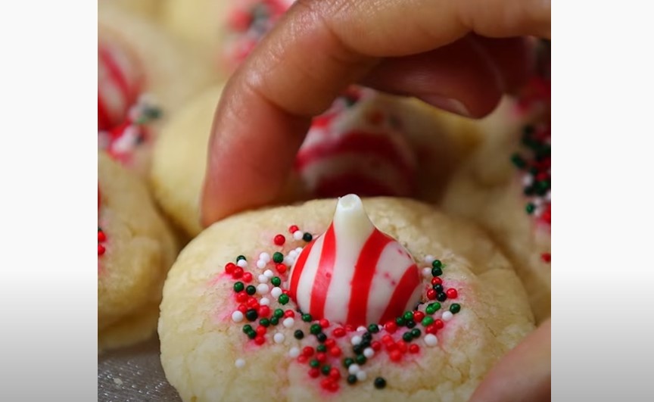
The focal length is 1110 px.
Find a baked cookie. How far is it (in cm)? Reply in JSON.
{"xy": [325, 154], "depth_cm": 19.4}
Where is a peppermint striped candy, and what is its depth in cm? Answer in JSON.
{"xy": [354, 271], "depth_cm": 16.1}
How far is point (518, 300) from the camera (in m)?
0.18
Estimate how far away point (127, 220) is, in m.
0.19
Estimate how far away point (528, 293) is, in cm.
18.4
